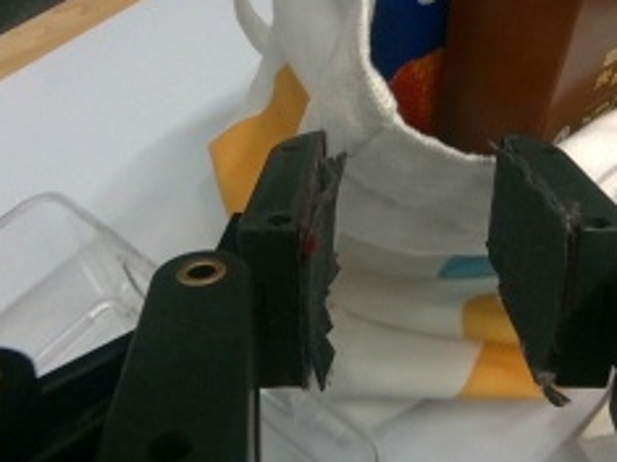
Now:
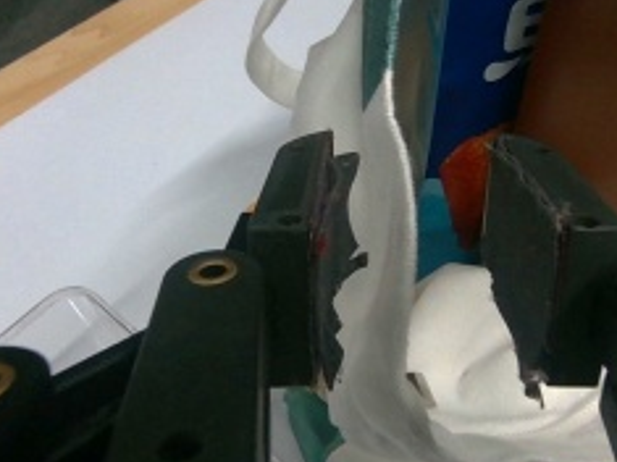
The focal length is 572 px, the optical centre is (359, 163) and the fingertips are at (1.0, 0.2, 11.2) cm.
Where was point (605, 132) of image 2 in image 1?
[520, 40]
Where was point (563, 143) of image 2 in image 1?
[489, 57]
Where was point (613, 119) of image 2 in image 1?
[525, 26]
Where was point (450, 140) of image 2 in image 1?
[392, 61]
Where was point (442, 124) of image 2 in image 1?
[383, 43]
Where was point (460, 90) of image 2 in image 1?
[397, 11]
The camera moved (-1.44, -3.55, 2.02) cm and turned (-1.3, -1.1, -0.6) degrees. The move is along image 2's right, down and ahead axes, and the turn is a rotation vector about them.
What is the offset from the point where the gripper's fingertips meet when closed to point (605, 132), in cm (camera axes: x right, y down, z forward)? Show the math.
In image 1: (520, 40)
Lens distortion: small
Without the rotation = (520, 40) rotated by (1.3, 1.1, 0.6) degrees = (534, 27)
Parallax in y = 27 - 132 = -105 px
Pixels from centre = 27 - 163 = -136 px
Depth = (focal length * move down - pixels from centre * move ahead) / parallax = (572 * (-3.55) - (-136) * 2.02) / (-105) = (-2030.6 - (-274.72)) / (-105) = -1755.88 / (-105) = 16.7 cm
Right of the camera = (x - centre x) * depth / focal length = (605 - 359) * 16.7 / 572 = 7.2 cm
Down from the camera = (y - centre y) * depth / focal length = (132 - 163) * 16.7 / 572 = -0.9 cm
From the fingertips = (right, down, depth) - fingertips = (7.2, -0.9, 16.7) - (1.0, 0.2, 11.2) = (6.2, -1.1, 5.5) cm
If I closed now, would that point be between the fingertips? no
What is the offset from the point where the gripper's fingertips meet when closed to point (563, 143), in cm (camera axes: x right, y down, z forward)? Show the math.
In image 1: (489, 57)
Lens distortion: small
Without the rotation = (489, 57) rotated by (1.3, 1.1, 0.6) degrees = (502, 44)
Parallax in y = 44 - 143 = -99 px
Pixels from centre = 44 - 163 = -119 px
Depth = (focal length * move down - pixels from centre * move ahead) / parallax = (572 * (-3.55) - (-119) * 2.02) / (-99) = (-2030.6 - (-240.38)) / (-99) = -1790.22 / (-99) = 18.1 cm
Right of the camera = (x - centre x) * depth / focal length = (563 - 359) * 18.1 / 572 = 6.5 cm
Down from the camera = (y - centre y) * depth / focal length = (143 - 163) * 18.1 / 572 = -0.6 cm
From the fingertips = (right, down, depth) - fingertips = (6.5, -0.6, 18.1) - (1.0, 0.2, 11.2) = (5.5, -0.8, 6.9) cm
If I closed now, would that point be between the fingertips? no
